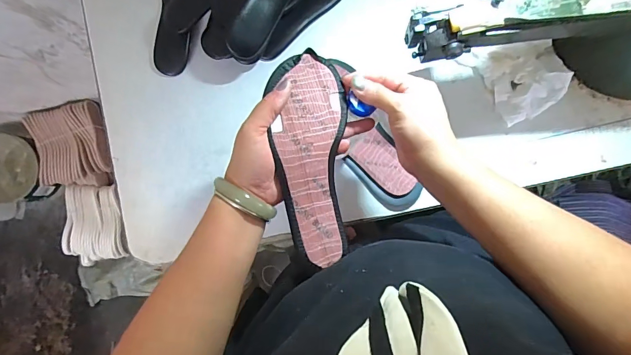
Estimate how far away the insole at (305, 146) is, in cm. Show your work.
Edge pixels: (300, 53), (325, 267)
Physical size ≈ 21.8 cm
Size in pixels = √((325 - 300)² + (267 - 53)²) = 215 px
Focal length ≈ 380 px
Depth = focal length · physical size / size in pixels = 380 · 21.8 / 215 = 38.5 cm
